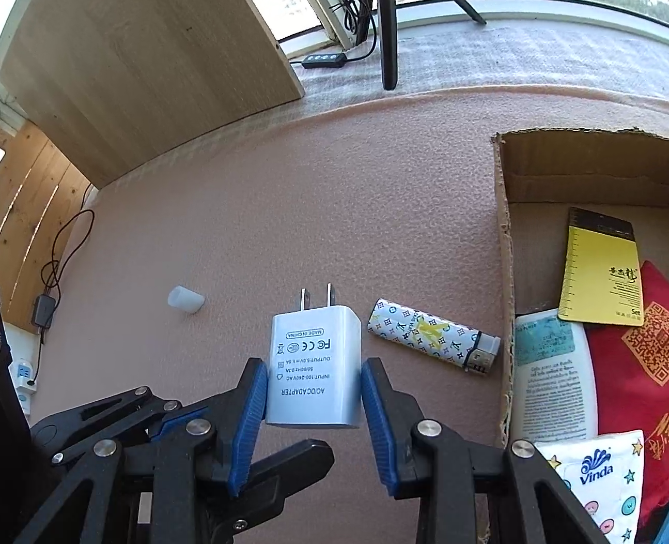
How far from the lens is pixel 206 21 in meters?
0.264

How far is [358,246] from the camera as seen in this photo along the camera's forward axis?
0.235m

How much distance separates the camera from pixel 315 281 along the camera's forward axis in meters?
0.238

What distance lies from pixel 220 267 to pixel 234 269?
19mm

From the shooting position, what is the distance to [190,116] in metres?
0.394

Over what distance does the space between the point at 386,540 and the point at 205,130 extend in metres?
0.514

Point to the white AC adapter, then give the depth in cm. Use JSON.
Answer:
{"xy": [315, 370], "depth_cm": 11.3}

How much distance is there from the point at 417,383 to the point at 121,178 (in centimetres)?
64.6

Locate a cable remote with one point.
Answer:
(323, 61)

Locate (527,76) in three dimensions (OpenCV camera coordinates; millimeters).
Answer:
(198, -198, 235)

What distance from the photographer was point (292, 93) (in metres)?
0.347

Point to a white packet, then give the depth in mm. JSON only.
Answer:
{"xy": [551, 381], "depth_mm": 116}

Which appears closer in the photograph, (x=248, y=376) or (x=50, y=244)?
(x=248, y=376)

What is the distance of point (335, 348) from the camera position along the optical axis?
115 millimetres

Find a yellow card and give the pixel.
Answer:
[602,277]

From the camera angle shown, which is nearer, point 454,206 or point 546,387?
point 546,387

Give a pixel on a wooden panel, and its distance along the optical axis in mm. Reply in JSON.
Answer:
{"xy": [145, 55], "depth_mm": 300}

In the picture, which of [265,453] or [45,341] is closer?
[265,453]

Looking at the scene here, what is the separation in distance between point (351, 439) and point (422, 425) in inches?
4.72

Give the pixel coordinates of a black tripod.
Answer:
[387,4]

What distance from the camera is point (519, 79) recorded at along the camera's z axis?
23.7 centimetres

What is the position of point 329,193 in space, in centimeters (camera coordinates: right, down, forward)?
(-0.4, -6.7, 26.7)

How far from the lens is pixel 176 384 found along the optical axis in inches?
10.01
